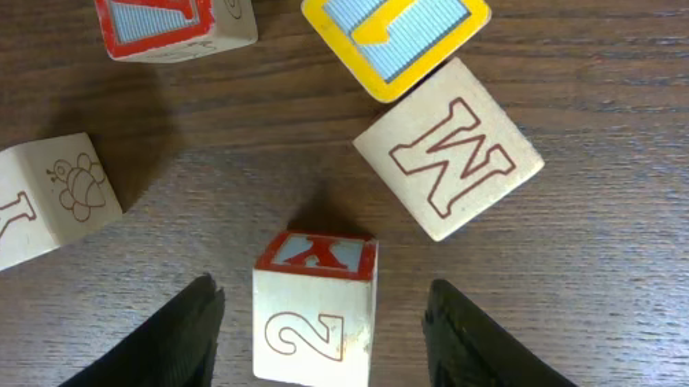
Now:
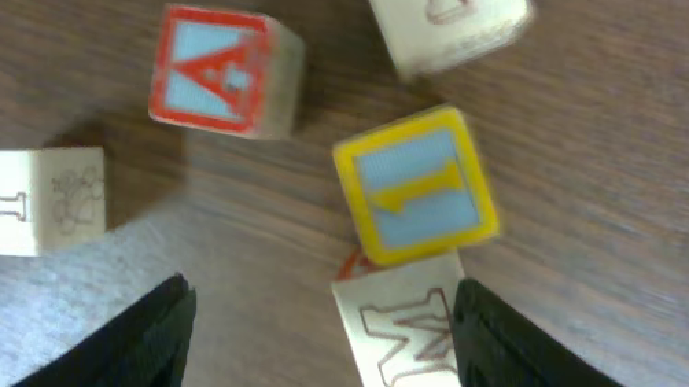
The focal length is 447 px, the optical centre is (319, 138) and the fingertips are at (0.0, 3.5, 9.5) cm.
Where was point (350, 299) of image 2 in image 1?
[376, 148]
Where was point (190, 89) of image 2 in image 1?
[137, 15]
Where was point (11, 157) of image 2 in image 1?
out of view
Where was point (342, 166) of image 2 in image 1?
[316, 20]
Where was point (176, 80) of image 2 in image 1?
[120, 12]
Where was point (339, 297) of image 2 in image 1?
[363, 149]
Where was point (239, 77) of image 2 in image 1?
out of view
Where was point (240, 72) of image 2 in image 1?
out of view
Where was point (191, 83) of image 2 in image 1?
[135, 7]
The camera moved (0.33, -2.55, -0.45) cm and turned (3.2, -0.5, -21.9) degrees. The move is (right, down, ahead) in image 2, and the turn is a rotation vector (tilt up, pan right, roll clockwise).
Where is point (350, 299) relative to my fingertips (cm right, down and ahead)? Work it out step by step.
Same point in image 1: (376, 148)
Lens distortion: small
With the camera's turn undone = (376, 148) rotated by (-3.2, 0.5, 21.9) degrees = (367, 194)
Parallax in y = 194 − 299 = -105 px
Pixels from centre = 194 − 138 = 56 px
Depth = (focal length × move down − pixels from centre × move ahead) ÷ parallax = (447 × (-2.55) − 56 × (-0.45)) ÷ (-105) = (-1139.85 − (-25.2)) ÷ (-105) = -1114.65 ÷ (-105) = 10.6 cm
Right of the camera = (x − centre x) × depth ÷ focal length = (350 − 319) × 10.6 ÷ 447 = 0.7 cm
Down from the camera = (y − centre y) × depth ÷ focal length = (299 − 138) × 10.6 ÷ 447 = 3.8 cm
From the fingertips = (right, down, depth) − fingertips = (0.7, 3.8, 10.6) − (0.0, 3.5, 9.5) = (0.7, 0.3, 1.1) cm
Between the fingers? maybe
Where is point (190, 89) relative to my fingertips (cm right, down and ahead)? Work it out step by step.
Same point in image 1: (137, 15)
Lens distortion: small
With the camera's turn undone = (137, 15) rotated by (-3.2, 0.5, 21.9) degrees = (198, -15)
Parallax in y = -15 − 89 = -104 px
Pixels from centre = -15 − 138 = -153 px
Depth = (focal length × move down − pixels from centre × move ahead) ÷ parallax = (447 × (-2.55) − (-153) × (-0.45)) ÷ (-104) = (-1139.85 − 68.85) ÷ (-104) = -1208.7 ÷ (-104) = 11.6 cm
Right of the camera = (x − centre x) × depth ÷ focal length = (190 − 319) × 11.6 ÷ 447 = -3.3 cm
Down from the camera = (y − centre y) × depth ÷ focal length = (89 − 138) × 11.6 ÷ 447 = -1.3 cm
From the fingertips = (right, down, depth) − fingertips = (-3.3, -1.3, 11.6) − (0.0, 3.5, 9.5) = (-3.3, -4.8, 2.1) cm
Between the fingers? no
